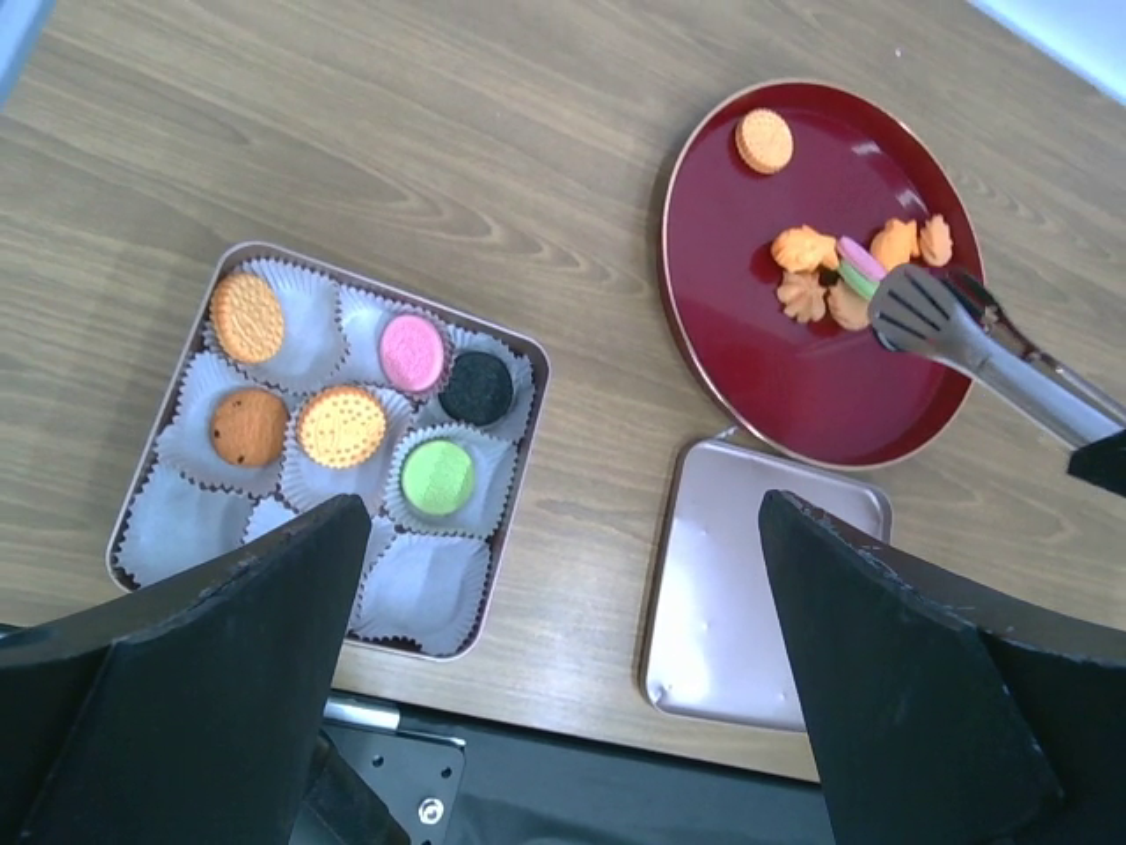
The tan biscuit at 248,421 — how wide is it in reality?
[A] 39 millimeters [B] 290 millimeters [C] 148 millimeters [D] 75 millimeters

A

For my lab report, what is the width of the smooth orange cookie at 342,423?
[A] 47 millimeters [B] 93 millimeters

A

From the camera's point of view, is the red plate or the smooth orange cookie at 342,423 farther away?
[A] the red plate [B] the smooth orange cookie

A

